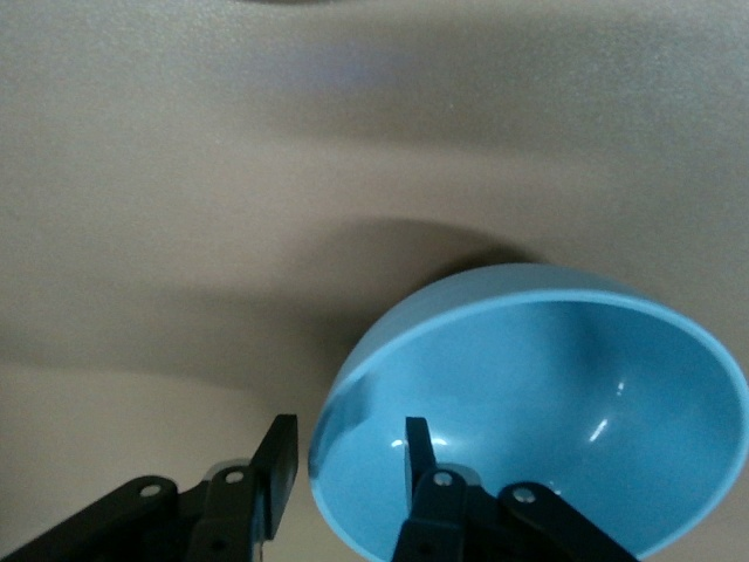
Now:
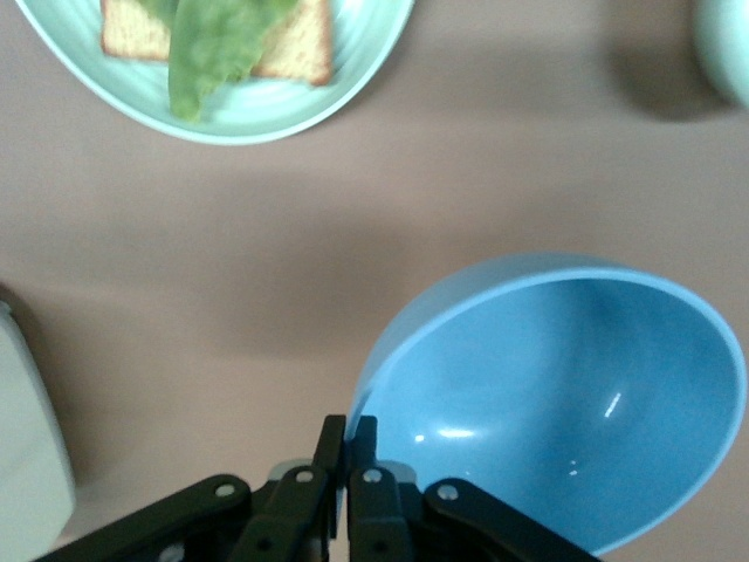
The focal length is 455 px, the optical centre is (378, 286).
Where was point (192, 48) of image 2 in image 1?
out of view
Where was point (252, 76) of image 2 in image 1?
out of view
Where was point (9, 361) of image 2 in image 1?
out of view
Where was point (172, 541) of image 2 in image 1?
on the gripper
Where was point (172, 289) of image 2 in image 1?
[90, 298]
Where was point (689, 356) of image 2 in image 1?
moved
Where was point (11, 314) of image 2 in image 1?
out of view
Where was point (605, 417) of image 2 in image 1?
moved
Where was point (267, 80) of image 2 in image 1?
out of view
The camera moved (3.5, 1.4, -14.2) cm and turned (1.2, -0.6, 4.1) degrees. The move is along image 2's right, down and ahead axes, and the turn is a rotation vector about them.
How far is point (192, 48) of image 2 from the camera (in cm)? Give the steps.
Same point in image 1: out of view, so can't triangulate
Depth by eye ≈ 21.6 cm
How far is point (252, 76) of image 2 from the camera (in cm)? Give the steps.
Same point in image 1: out of view, so can't triangulate
Depth by eye ≈ 24.8 cm
